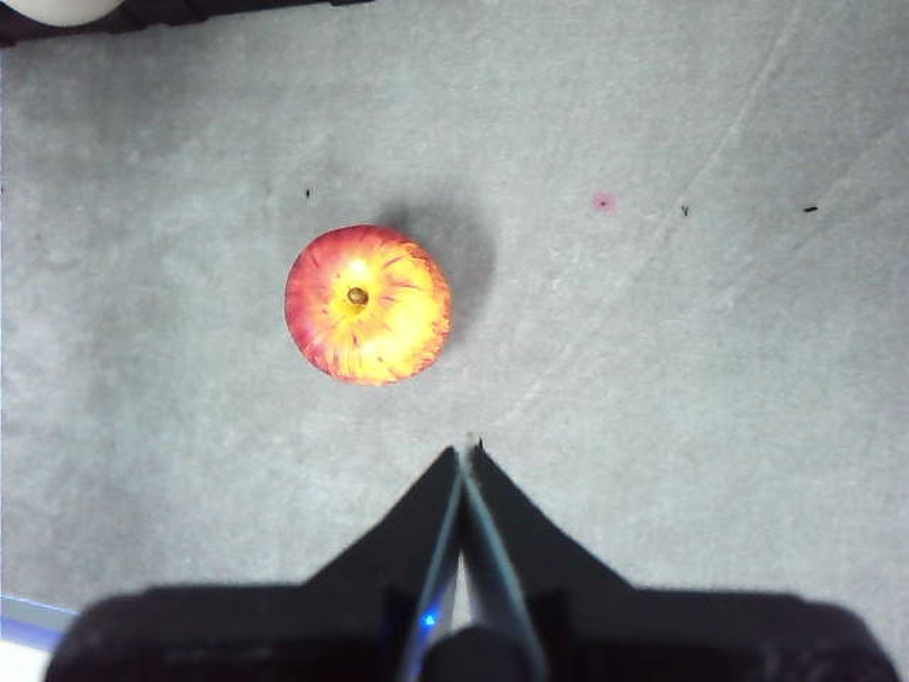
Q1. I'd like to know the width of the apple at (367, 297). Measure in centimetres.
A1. 7.5 centimetres.

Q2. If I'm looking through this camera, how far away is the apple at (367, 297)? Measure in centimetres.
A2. 28.4 centimetres.

